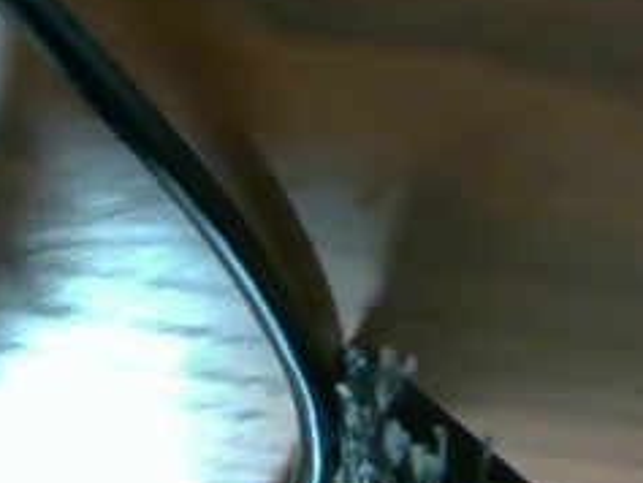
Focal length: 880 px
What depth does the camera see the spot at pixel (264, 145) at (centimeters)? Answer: 8.5 centimeters or so.
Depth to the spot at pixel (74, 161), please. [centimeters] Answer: Roughly 8.4 centimeters from the viewpoint.
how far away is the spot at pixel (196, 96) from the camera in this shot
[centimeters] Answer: Depth: 8.2 centimeters.
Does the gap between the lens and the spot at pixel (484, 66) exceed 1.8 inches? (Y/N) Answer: Y
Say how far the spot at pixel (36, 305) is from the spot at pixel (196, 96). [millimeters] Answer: Roughly 30 millimeters in a straight line.
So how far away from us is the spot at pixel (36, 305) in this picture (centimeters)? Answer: Estimated at 9.2 centimeters.
